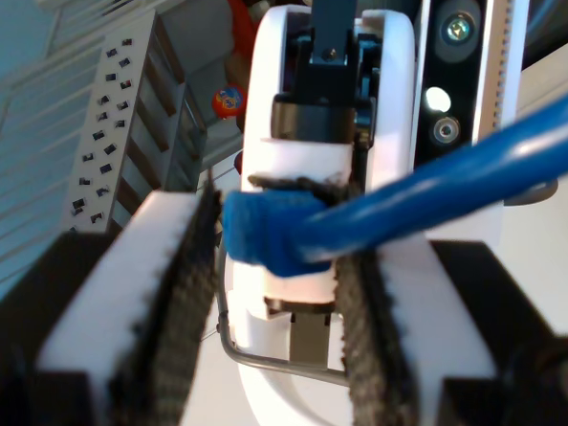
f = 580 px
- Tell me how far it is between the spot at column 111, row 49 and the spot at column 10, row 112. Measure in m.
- 0.67m
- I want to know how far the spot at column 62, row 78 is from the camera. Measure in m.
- Looks like 3.34m.
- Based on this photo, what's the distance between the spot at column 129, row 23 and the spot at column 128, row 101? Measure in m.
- approx 0.46m
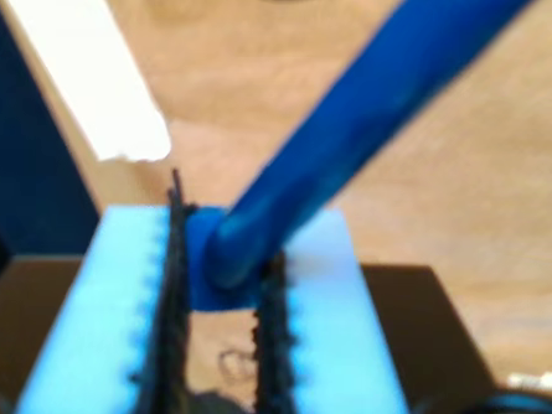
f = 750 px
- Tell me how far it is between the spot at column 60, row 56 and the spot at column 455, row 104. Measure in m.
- 0.20m
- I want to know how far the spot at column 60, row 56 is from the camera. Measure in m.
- Looks like 0.38m.
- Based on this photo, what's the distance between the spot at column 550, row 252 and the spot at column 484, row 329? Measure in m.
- approx 0.07m
